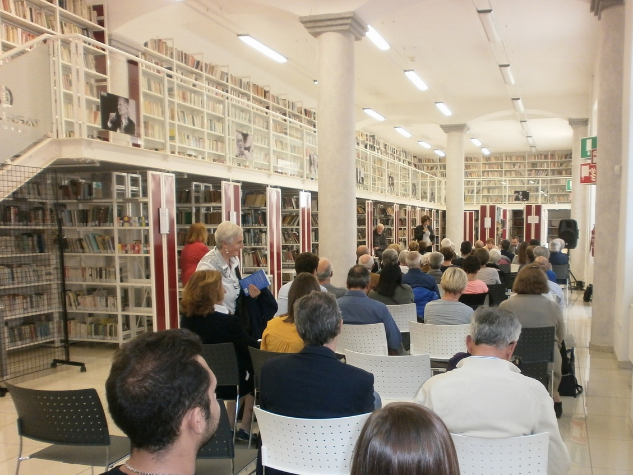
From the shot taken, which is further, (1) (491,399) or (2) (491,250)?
(2) (491,250)

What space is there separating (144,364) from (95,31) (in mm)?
8514

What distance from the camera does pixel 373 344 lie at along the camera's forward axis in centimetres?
389

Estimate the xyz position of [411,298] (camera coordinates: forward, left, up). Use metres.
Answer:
(5.12, -0.89, -0.58)

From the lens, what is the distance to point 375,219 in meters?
16.4

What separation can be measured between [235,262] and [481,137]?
18183 millimetres

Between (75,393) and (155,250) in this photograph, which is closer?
(75,393)

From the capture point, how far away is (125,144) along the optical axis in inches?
241

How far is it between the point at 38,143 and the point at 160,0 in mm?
3907

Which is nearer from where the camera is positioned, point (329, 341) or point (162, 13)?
point (329, 341)

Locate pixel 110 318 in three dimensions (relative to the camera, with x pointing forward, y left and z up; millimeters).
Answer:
(6931, 2616, -1033)

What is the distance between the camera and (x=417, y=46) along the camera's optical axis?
11.0 metres

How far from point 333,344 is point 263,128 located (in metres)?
7.11

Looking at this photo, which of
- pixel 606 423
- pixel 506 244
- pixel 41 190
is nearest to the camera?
pixel 606 423

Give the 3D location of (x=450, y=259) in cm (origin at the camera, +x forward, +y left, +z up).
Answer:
(772, -191, -32)

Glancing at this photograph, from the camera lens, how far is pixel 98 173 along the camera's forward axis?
724 centimetres

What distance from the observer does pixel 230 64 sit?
12.0 metres

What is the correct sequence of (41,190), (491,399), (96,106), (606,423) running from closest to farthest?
(491,399), (606,423), (96,106), (41,190)

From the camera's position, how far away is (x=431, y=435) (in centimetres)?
93

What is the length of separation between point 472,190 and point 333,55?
60.5 ft

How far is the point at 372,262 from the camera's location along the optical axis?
23.3 ft

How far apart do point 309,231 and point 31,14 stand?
18.4 feet

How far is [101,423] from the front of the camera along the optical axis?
2.56 metres
